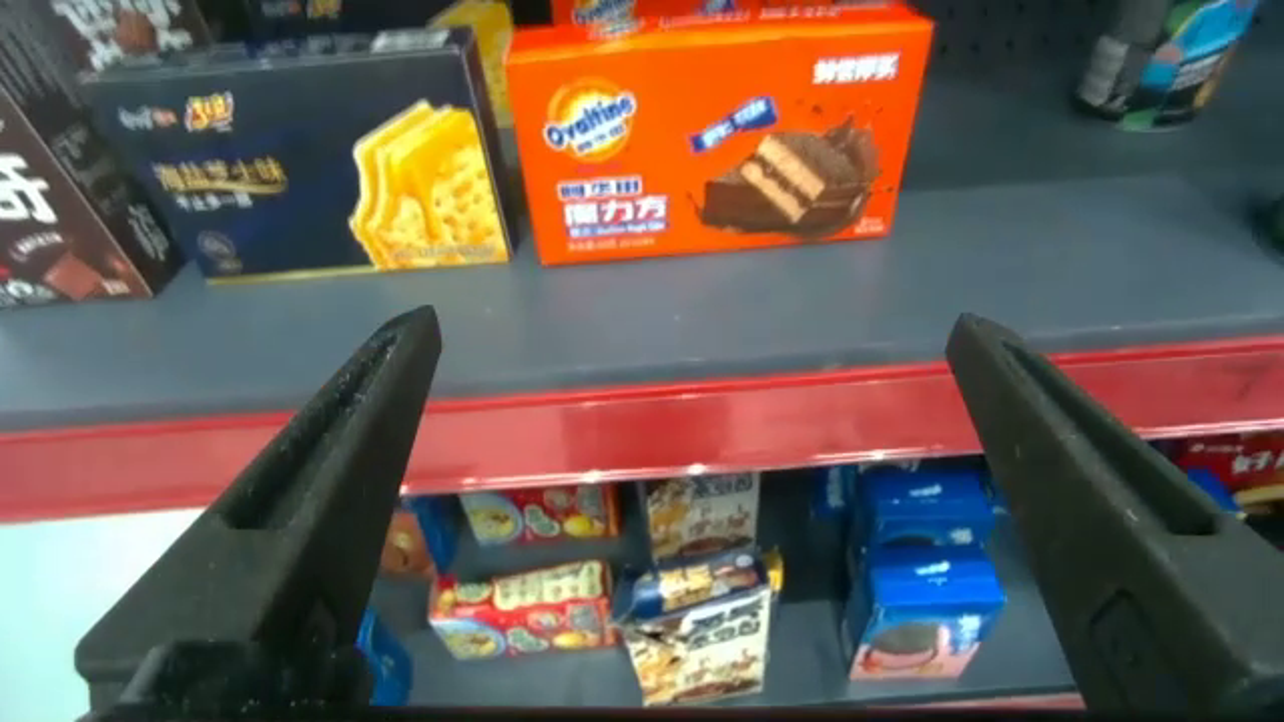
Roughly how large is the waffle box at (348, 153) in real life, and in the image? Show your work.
True size: about 16.5 cm
Endpoints: (135, 169), (497, 143)
Apparent size = sqrt((497 - 135)^2 + (169 - 143)^2) = 363 px
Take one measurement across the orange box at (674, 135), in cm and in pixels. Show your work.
True size: about 17.4 cm
Endpoints: (520, 148), (914, 115)
Apparent size = sqrt((914 - 520)^2 + (148 - 115)^2) = 395 px
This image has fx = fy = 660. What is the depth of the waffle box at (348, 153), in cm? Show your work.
Depth = focal length * true size / apparent size = 660 * 16.5 / 363 = 30.0 cm
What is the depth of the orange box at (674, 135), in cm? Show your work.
Depth = focal length * true size / apparent size = 660 * 17.4 / 395 = 29.1 cm
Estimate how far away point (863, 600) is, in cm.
54.0
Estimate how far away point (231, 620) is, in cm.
6.7
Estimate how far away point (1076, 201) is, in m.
0.35
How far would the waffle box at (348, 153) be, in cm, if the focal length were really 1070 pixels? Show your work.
Depth = focal length * true size / apparent size = 1070 * 16.5 / 363 = 48.6 cm
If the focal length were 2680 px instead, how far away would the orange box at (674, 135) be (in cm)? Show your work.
Depth = focal length * true size / apparent size = 2680 * 17.4 / 395 = 118.1 cm
